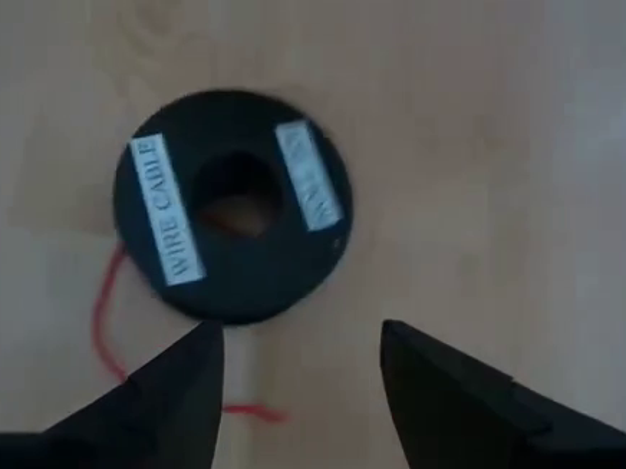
Q: Edge to edge, how wide is the small black-flanged spool @ <227, 144>? Round it.
A: 7 centimetres.
Q: What is the distance between the camera and the small black-flanged spool @ <227, 144>? Round it.
A: 13 centimetres.
